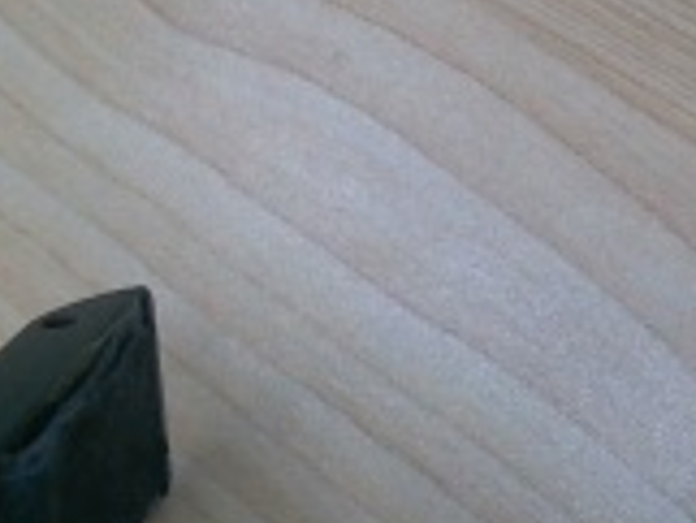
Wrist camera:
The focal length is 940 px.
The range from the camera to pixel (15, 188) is 125 millimetres.
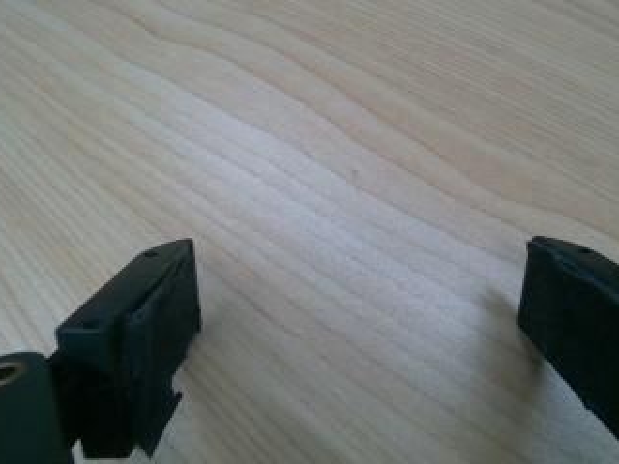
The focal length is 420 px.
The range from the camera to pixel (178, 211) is 119 millimetres.
